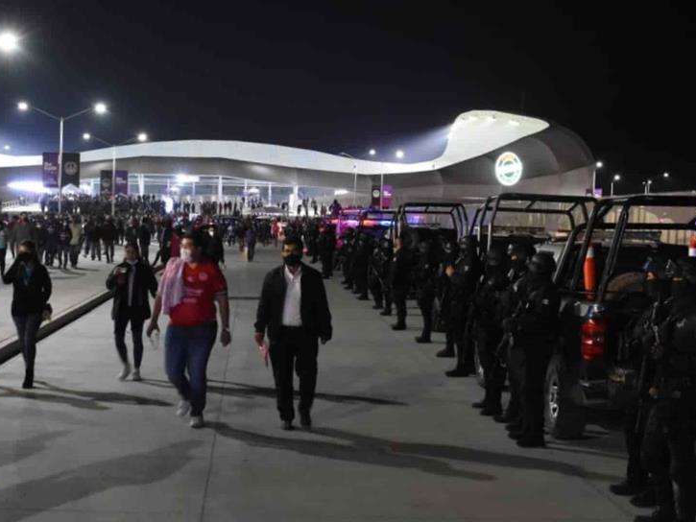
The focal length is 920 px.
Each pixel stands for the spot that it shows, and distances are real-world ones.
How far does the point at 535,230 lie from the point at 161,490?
42.4 feet

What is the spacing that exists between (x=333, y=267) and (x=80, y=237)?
9.40 m

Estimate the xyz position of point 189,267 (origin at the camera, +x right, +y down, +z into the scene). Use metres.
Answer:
(-1.35, 0.05, 7.79)

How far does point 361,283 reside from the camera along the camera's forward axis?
22074 millimetres

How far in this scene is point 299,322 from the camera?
307 inches

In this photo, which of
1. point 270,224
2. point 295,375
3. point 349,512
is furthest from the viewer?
point 270,224

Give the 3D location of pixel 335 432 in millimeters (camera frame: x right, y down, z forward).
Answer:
(-109, 1484, 7966)

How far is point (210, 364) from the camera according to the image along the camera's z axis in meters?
11.6

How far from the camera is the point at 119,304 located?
10.0m

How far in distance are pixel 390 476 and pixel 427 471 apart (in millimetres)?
328

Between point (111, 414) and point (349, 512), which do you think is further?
point (111, 414)

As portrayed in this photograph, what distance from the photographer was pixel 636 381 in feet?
21.3

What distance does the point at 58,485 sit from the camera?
20.1ft

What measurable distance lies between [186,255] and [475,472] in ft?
9.76

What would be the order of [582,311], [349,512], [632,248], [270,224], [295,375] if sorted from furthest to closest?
[270,224], [295,375], [632,248], [582,311], [349,512]

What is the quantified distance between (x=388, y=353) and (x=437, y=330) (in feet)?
6.94

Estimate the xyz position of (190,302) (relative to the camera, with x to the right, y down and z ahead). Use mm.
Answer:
(-1328, 352, 7718)

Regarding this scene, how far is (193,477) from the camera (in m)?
6.41

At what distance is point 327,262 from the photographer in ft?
95.9

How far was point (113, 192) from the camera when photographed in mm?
53837

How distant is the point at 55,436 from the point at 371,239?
577 inches

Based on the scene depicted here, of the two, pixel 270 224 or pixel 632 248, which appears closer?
pixel 632 248

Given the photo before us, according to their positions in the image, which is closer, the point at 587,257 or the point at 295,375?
the point at 587,257
